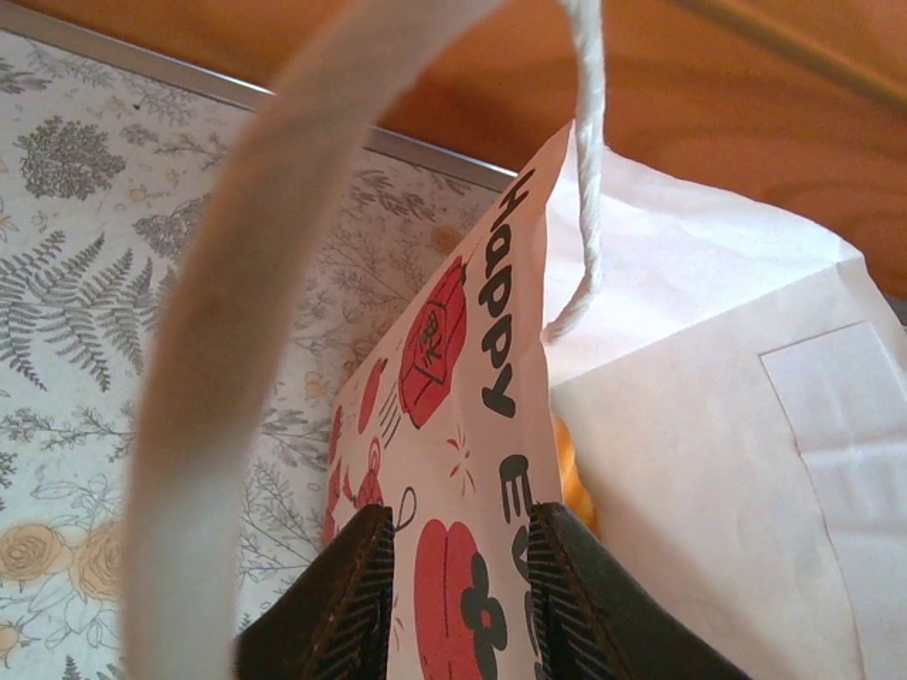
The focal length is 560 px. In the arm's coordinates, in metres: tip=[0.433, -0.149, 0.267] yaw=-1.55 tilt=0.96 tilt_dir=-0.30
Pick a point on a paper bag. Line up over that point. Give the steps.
Paper bag: pixel (729, 376)
Spot straight below the gripper: (279, 572)
Gap right in the image ~ 0.143 m
Gap up in the image ~ 0.068 m
Image right, in the arm's axes = (cos(yaw), sin(yaw)) = (cos(-1.55), sin(-1.55)) = (0.021, -1.000)
Image up, in the arm's axes = (-sin(yaw), cos(yaw)) = (1.000, 0.021)
Move = gap right * image right + gap up * image up = 0.143 * (0.021, -1.000) + 0.068 * (1.000, 0.021) = (0.071, -0.142) m
New position = tip + move = (0.433, -0.149) + (0.071, -0.142) = (0.504, -0.291) m
Distance to move = sqrt(0.071**2 + (-0.142)**2) = 0.159 m
Lined up to begin with (within 0.02 m)? 0.159 >= 0.02, so no
